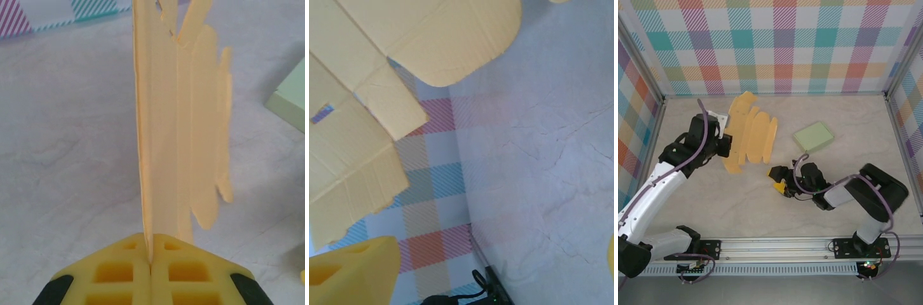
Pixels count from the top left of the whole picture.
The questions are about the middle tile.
the cardboard at pixel (393, 51) from gripper fingertips (inches) = 6
